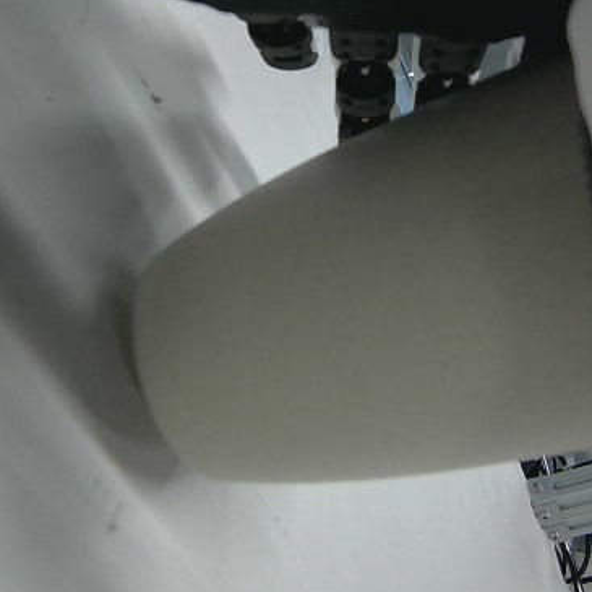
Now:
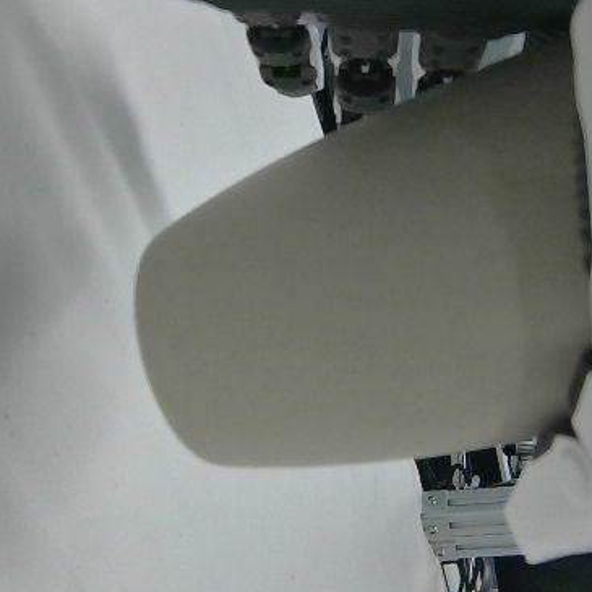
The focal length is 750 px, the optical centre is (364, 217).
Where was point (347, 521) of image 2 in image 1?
[488, 526]
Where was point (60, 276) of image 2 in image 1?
hidden
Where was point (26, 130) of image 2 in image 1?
hidden
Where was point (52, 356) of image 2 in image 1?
hidden
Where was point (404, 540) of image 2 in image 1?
[526, 531]
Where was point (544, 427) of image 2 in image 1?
on the gripper
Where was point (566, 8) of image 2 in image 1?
on the gripper
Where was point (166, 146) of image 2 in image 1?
hidden
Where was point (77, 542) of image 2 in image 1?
out of view
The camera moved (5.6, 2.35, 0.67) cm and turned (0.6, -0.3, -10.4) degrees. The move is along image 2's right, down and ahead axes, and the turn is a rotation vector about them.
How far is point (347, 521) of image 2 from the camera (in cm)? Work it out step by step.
In image 1: (488, 526)
Lens distortion: small
With the camera's turn undone = (488, 526) rotated by (-0.6, 0.3, 10.4) degrees = (434, 553)
Disparity in x = 434 - 347 = 87 px
Pixels from centre = 434 - 364 = 70 px
Depth = (focal length × move right - pixels from centre × move ahead) / disparity = (750 × 5.6 - 70 × 0.67) / 87 = (4200 - 46.9) / 87 = 4153.1 / 87 = 47.7 cm
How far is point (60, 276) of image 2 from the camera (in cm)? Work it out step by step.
In image 1: hidden, so can't triangulate
Depth ≈ 22.7 cm
